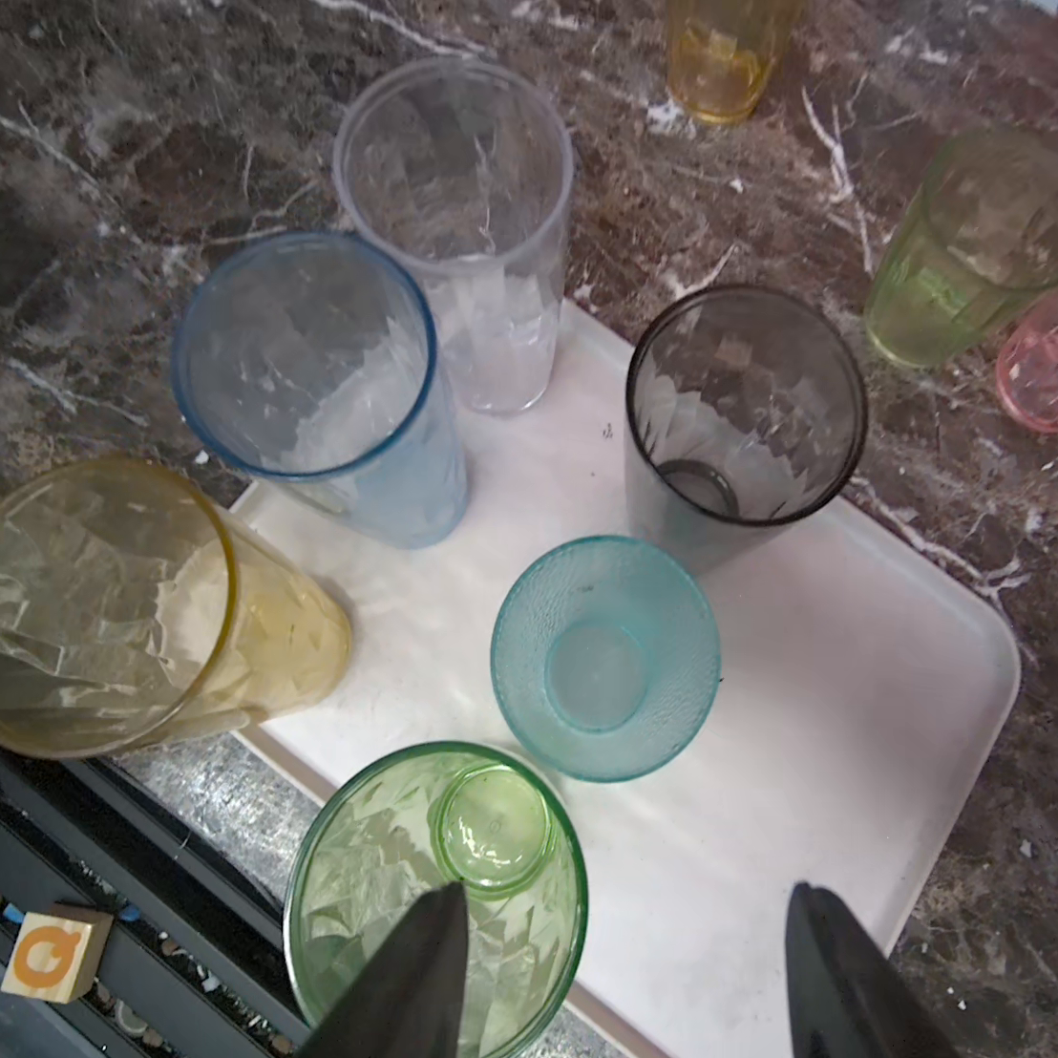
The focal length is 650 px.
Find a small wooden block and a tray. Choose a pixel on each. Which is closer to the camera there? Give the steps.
Small wooden block: at (60, 944), depth ≈ 28.1 cm
Tray: at (817, 785), depth ≈ 32.9 cm
Depths: 28.1 < 32.9
Closer to the camera: small wooden block
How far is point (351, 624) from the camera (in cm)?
33.0
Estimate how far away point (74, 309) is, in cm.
35.8
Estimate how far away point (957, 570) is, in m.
0.363
